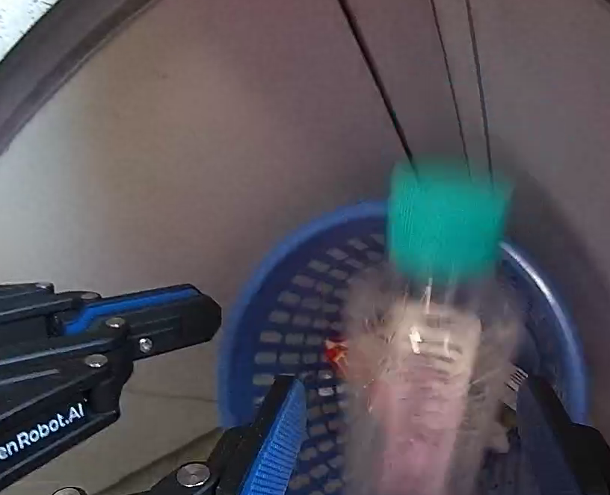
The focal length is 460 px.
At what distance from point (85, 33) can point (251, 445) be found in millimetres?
191

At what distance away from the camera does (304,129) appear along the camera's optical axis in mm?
306

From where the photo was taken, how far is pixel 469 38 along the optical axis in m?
0.233

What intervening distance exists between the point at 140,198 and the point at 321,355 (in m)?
0.216

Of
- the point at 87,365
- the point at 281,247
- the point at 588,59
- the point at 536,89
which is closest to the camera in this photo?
the point at 87,365

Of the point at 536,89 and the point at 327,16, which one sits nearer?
the point at 536,89

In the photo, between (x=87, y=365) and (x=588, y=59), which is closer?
(x=87, y=365)

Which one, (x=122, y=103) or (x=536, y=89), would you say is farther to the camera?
(x=122, y=103)

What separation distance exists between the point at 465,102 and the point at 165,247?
0.250 metres

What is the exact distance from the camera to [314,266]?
1.126 feet

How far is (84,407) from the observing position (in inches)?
4.00

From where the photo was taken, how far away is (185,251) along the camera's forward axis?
35.9cm

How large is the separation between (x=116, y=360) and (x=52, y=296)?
67mm

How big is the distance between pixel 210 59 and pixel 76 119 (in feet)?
0.258

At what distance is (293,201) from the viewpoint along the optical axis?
1.207 feet

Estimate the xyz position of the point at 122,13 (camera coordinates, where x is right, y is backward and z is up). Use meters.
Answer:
(-0.090, -0.183, 0.106)

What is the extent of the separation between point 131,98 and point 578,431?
0.244 m

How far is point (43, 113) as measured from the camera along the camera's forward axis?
8.10 inches

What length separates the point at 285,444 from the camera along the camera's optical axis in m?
0.101

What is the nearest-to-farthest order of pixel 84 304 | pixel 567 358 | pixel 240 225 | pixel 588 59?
pixel 588 59 → pixel 84 304 → pixel 567 358 → pixel 240 225

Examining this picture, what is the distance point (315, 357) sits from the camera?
411mm

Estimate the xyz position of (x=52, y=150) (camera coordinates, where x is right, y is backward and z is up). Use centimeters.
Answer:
(-14.4, -22.6, 5.3)

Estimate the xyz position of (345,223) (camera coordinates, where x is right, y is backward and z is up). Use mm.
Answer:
(27, -302, 16)
